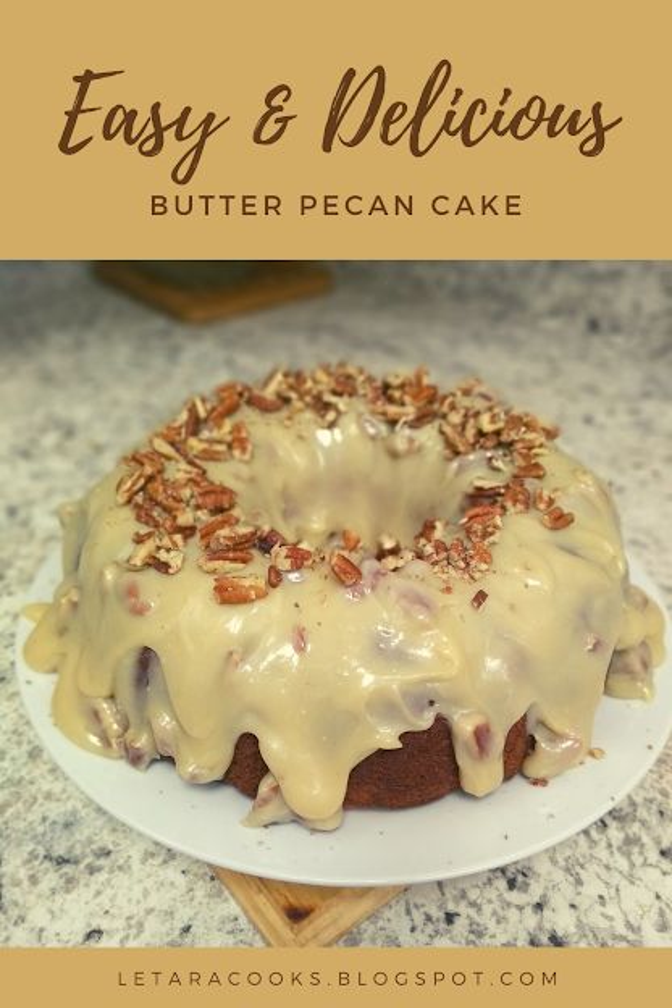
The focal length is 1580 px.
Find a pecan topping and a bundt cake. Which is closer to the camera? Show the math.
Pecan topping: pixel (385, 415), depth ≈ 74.1 cm
Bundt cake: pixel (346, 598), depth ≈ 61.2 cm
Compare the depths: 61.2 < 74.1
Closer to the camera: bundt cake
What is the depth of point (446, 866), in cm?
59.1
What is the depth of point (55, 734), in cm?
65.1
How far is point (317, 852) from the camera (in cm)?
60.1
